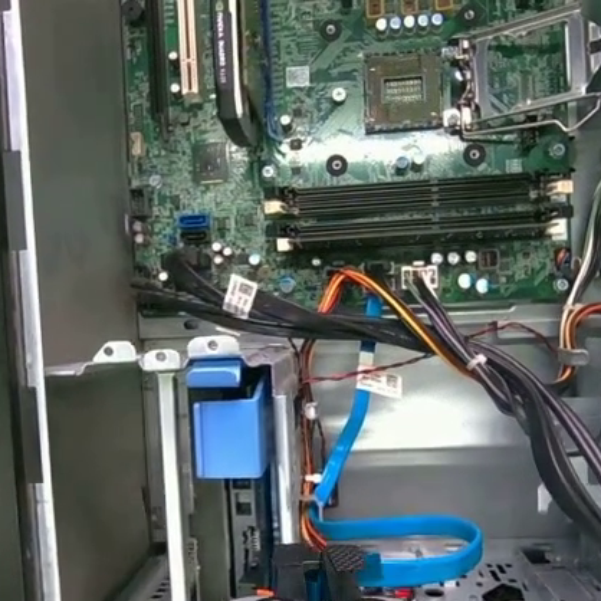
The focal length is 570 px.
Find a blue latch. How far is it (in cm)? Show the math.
Pixel: (230, 394)
Opposite edges: (226, 360), (234, 478)
Apparent span = √((234 - 226)² + (478 - 360)²) = 118 px
True span ≈ 3.9 cm
Distance = focal length × true span / apparent span = 570 × 3.9 / 118 = 18.8 cm
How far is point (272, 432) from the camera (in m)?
0.203
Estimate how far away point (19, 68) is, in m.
0.181
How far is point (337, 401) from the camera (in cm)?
34.4
